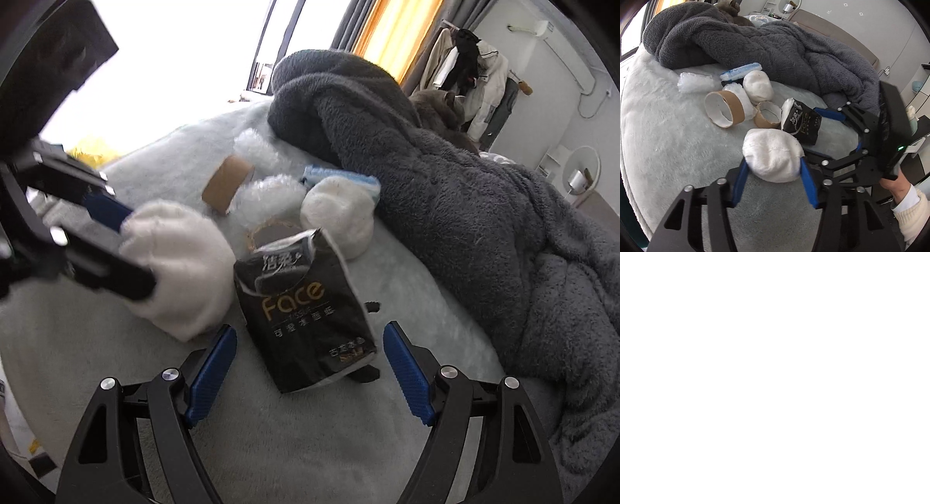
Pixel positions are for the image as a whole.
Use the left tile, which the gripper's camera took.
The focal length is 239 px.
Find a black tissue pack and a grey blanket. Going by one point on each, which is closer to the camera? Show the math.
Black tissue pack: pixel (305, 309), depth ≈ 11.1 cm
Grey blanket: pixel (483, 216), depth ≈ 19.8 cm
Depths: 11.1 < 19.8
Answer: black tissue pack
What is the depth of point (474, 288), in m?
0.194
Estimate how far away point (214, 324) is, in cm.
10.9
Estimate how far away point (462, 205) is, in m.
0.209
